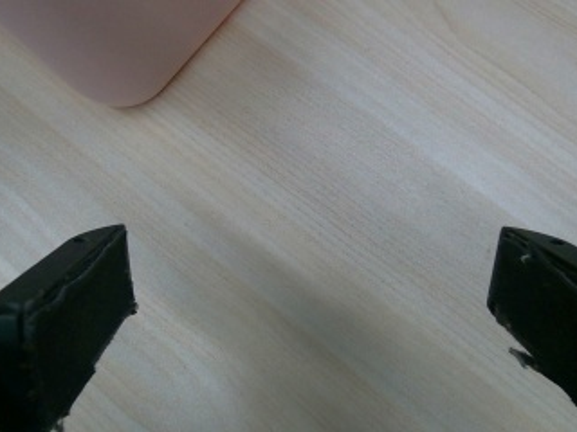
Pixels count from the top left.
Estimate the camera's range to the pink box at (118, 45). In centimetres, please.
15.6 cm
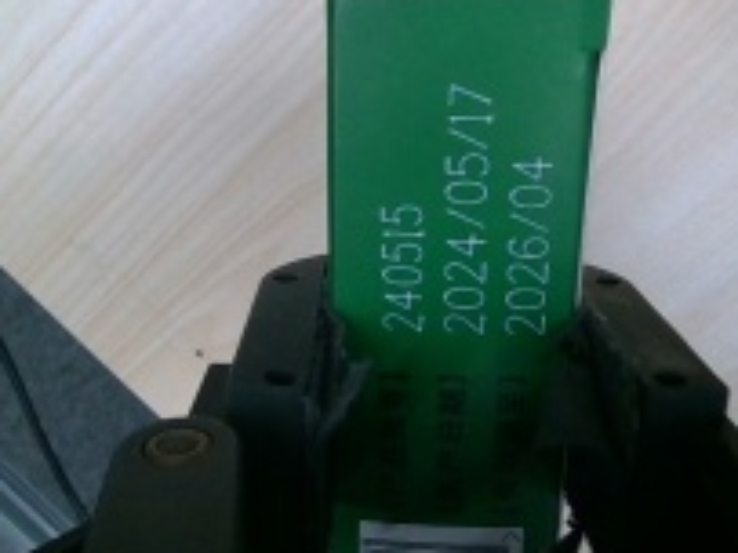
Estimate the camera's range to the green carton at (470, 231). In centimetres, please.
9.0 cm
